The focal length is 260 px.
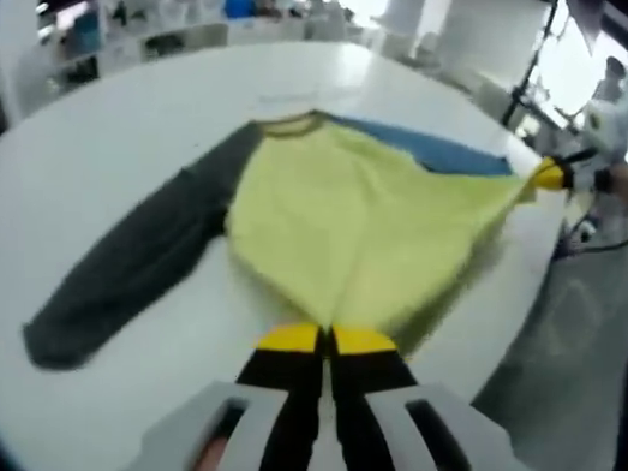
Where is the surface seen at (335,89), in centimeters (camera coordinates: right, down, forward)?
(5.1, -35.8, 55.5)

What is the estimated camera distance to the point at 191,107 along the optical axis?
427mm

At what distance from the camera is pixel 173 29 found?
1.343m

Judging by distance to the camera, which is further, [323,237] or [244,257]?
[323,237]

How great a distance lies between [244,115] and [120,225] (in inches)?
11.48

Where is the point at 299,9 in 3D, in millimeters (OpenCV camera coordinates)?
(-177, -2307, 1854)

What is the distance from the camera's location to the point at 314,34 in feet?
6.405

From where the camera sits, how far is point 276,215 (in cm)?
28.1

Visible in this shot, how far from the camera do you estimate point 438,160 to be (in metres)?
0.414

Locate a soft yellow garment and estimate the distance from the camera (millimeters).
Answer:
[350, 224], 283 millimeters

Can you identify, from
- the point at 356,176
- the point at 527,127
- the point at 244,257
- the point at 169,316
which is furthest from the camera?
the point at 527,127

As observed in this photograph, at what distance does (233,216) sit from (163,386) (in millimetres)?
190

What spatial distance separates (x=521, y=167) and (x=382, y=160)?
0.453m

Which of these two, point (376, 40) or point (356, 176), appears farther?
point (376, 40)

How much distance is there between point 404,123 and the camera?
48.8 centimetres

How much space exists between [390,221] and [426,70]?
3836 mm

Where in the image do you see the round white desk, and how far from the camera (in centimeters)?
(109, 151), 32.0 centimeters

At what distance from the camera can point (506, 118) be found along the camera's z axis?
2.570 feet

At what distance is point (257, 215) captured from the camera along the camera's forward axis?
0.278 m
